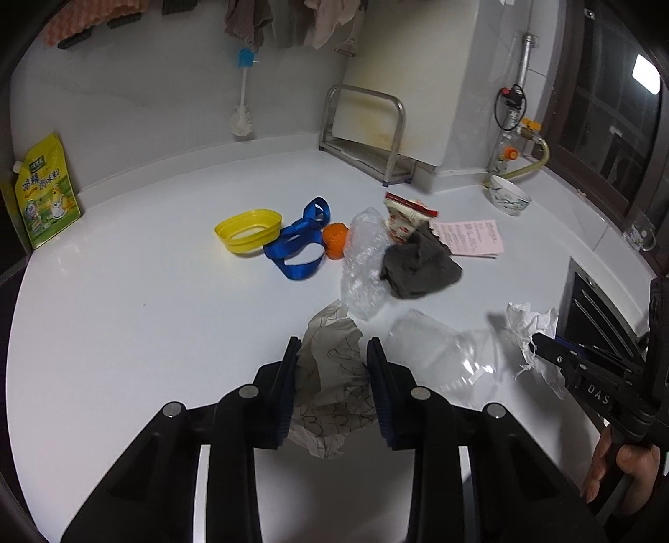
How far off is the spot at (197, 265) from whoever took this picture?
Approx. 24.6 centimetres
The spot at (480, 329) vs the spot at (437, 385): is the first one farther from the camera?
Yes
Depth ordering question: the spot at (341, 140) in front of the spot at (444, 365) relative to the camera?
No
